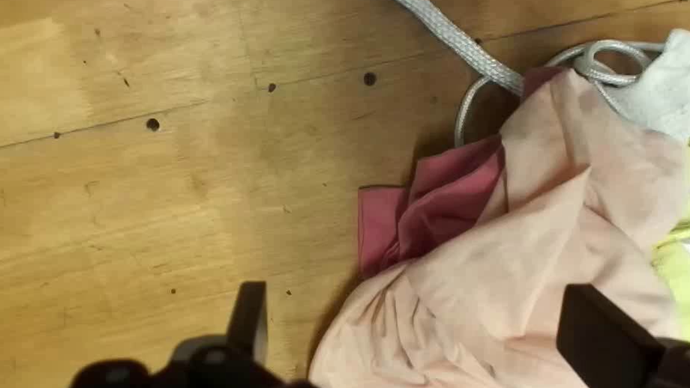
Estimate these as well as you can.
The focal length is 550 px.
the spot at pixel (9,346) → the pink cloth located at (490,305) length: 0.386 m
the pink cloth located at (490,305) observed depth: 0.347 m
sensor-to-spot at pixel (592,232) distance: 0.328 m
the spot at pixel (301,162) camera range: 0.415 m
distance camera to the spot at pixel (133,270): 0.428 m
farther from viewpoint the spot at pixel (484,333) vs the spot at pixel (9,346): The spot at pixel (9,346)
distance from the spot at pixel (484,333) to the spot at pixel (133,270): 0.270 m
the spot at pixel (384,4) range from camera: 0.387 m
